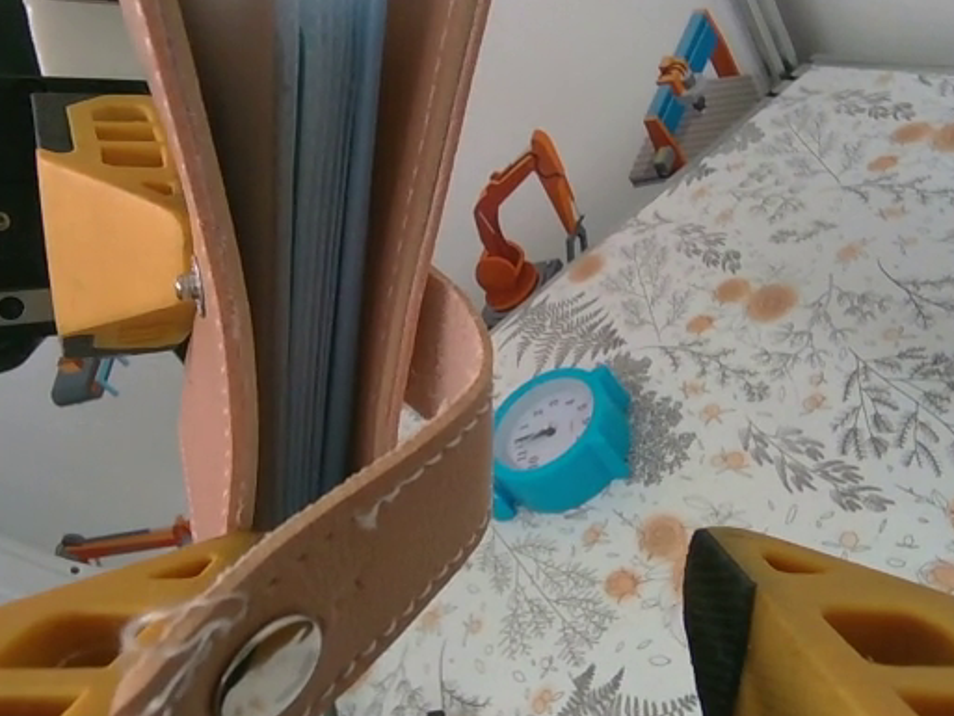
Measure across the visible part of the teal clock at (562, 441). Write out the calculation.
True size ~ 11.1 cm
Opposite edges: (562, 369), (562, 512)
Apparent size = 512 - 369 = 143 px
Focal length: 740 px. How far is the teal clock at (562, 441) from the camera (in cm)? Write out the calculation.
Depth = focal length * true size / apparent size = 740 * 11.1 / 143 = 57.4 cm
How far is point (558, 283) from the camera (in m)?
0.746
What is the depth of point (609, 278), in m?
0.702
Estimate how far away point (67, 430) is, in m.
0.703
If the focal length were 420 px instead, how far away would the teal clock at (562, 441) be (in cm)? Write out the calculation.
Depth = focal length * true size / apparent size = 420 * 11.1 / 143 = 32.6 cm
